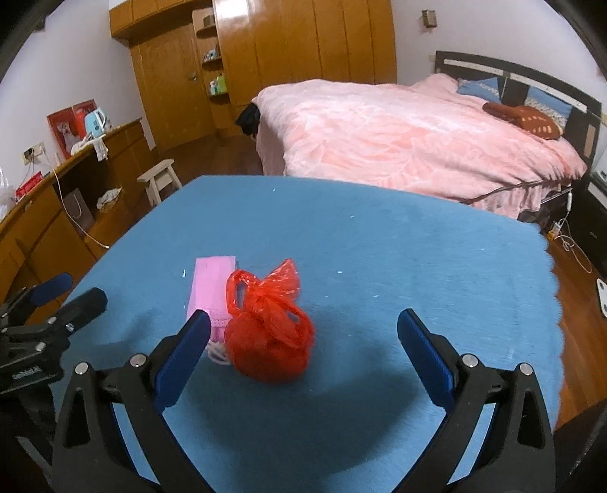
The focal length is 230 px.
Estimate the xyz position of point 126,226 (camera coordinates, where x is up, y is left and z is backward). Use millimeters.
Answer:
(138, 1134, -1158)

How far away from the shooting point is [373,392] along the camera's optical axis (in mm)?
123

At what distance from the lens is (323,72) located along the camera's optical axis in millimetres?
2274

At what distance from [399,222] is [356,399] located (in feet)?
0.61

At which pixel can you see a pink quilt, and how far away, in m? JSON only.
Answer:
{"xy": [410, 128], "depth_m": 0.441}

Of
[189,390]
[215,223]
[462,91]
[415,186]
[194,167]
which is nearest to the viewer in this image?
[189,390]

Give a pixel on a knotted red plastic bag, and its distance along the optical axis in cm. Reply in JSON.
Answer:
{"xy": [269, 341], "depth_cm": 12.2}

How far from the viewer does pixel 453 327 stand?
0.14 metres

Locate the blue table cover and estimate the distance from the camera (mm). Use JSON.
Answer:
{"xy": [417, 273], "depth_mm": 187}

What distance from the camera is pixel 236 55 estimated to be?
1898mm

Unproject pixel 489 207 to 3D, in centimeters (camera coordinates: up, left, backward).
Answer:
(11.9, -53.7, -51.0)

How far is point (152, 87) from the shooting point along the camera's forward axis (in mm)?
2157

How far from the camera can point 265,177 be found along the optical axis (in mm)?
358

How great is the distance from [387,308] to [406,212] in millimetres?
134

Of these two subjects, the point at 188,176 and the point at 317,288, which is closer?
the point at 317,288

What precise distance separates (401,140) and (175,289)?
1.592 ft

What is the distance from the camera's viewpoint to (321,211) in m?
0.27

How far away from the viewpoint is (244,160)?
1.88 metres

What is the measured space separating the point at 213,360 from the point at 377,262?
0.16 m

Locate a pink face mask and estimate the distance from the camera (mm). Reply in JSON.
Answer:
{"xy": [213, 292], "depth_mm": 170}

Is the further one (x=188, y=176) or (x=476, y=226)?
(x=188, y=176)
